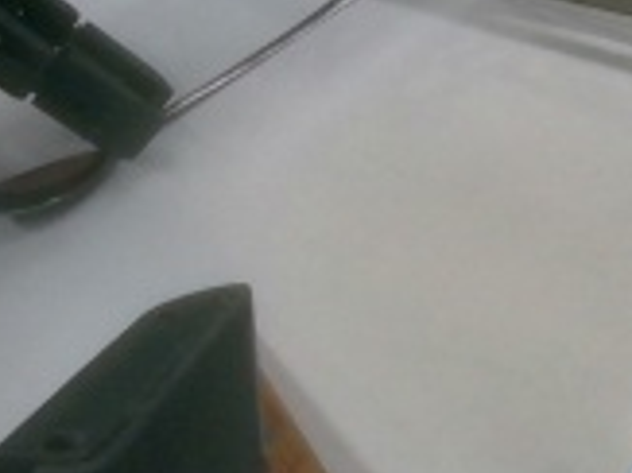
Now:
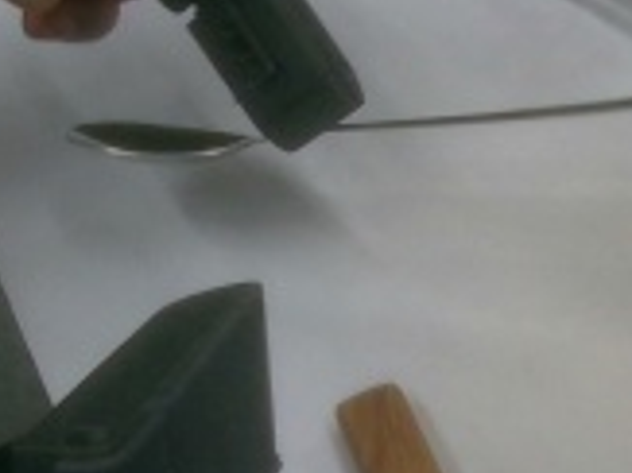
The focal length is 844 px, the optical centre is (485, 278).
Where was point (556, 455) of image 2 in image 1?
[353, 325]
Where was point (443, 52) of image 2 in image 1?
[250, 62]
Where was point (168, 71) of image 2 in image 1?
[28, 143]
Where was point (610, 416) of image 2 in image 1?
[394, 286]
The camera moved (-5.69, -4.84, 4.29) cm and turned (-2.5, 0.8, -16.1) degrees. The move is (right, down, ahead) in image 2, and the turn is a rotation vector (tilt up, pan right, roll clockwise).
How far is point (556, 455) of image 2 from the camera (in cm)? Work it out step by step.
Match in image 1: (353, 325)
Lens distortion: small
Corrected for the turn = (353, 325) rotated by (2.5, -0.8, 16.1) degrees = (338, 249)
Parallax in x = 338 − 556 = -218 px
Pixels from centre = 338 − 485 = -147 px
Depth = (focal length × move right − pixels from centre × move ahead) / parallax = (844 × (-5.69) − (-147) × 4.29) / (-218) = (-4802.36 − (-630.63)) / (-218) = -4171.73 / (-218) = 19.1 cm
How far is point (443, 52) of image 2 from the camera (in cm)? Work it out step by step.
Match in image 1: (250, 62)
Lens distortion: small
Corrected for the turn = (250, 62) rotated by (2.5, -0.8, 16.1) degrees = (310, -38)
Parallax in x = 310 − 443 = -133 px
Pixels from centre = 310 − 485 = -175 px
Depth = (focal length × move right − pixels from centre × move ahead) / parallax = (844 × (-5.69) − (-175) × 4.29) / (-133) = (-4802.36 − (-750.75)) / (-133) = -4051.61 / (-133) = 30.5 cm
